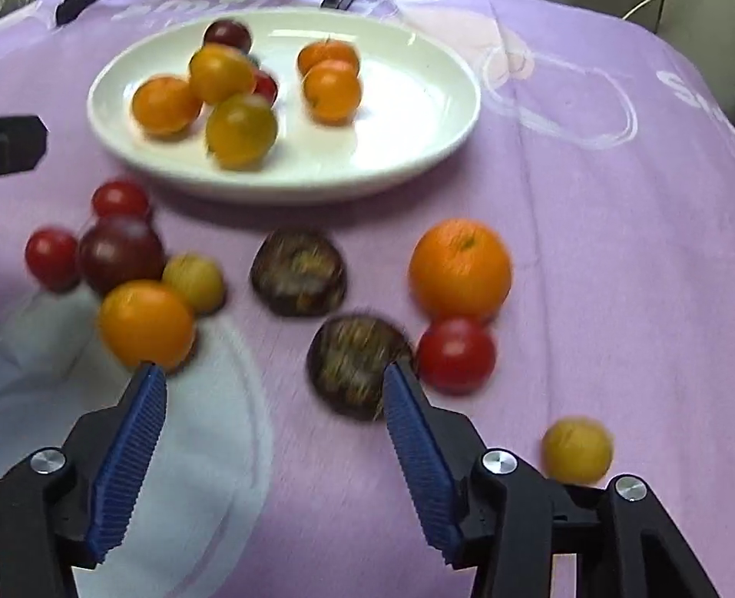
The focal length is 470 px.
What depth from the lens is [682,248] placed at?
0.811ft

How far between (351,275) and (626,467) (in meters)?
0.152

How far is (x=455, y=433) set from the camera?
90mm

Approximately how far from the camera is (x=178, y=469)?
155 millimetres

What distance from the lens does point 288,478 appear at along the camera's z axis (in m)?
0.159

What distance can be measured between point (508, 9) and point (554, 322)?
0.413 m

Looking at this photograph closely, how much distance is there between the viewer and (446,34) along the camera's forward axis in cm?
39.0

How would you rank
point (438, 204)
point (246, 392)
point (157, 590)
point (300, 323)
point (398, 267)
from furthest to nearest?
point (438, 204), point (398, 267), point (300, 323), point (246, 392), point (157, 590)

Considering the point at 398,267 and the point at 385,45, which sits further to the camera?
the point at 385,45

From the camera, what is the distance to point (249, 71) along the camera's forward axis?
0.239 m

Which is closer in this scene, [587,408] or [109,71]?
[587,408]

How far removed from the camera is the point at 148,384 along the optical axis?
0.094 metres

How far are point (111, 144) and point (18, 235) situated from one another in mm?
79

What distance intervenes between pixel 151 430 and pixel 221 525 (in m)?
0.071

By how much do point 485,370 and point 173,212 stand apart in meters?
0.172

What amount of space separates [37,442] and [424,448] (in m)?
0.154

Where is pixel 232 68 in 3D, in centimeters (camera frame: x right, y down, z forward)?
(-7.2, -12.7, 23.2)

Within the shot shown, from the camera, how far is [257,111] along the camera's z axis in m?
0.227

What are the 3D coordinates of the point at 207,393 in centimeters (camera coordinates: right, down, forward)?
(-6.1, 3.8, 17.5)

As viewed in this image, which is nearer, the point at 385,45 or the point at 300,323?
the point at 300,323

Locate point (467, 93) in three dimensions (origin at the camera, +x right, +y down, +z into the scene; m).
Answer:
(0.069, -0.130, 0.283)

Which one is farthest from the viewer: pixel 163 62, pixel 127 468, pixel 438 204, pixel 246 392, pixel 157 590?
pixel 163 62

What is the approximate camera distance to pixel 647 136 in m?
0.317
